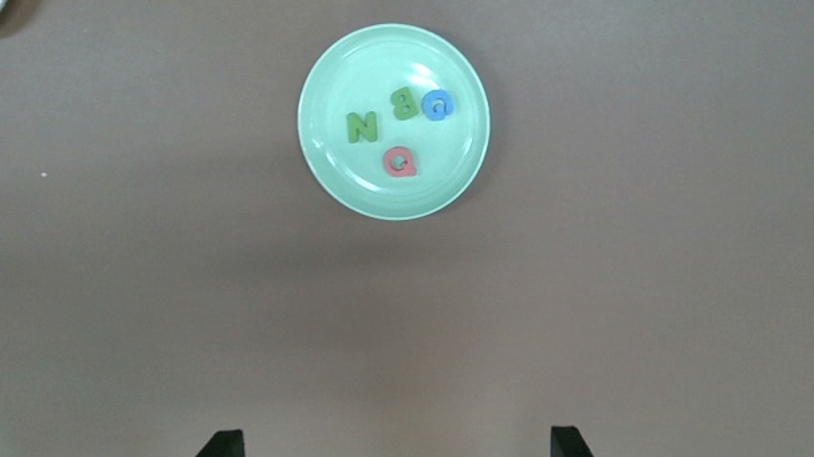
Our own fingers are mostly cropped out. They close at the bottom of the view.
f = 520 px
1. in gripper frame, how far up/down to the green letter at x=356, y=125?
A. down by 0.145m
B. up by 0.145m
B
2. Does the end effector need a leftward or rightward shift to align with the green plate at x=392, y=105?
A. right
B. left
B
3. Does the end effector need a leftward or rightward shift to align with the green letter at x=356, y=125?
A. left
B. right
A
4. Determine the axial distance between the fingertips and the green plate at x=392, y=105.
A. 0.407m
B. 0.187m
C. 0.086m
A
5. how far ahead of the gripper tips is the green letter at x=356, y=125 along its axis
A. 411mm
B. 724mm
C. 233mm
A
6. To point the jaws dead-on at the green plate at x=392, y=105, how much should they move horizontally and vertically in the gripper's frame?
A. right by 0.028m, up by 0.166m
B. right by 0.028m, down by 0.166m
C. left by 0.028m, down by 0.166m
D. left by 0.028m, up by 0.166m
D
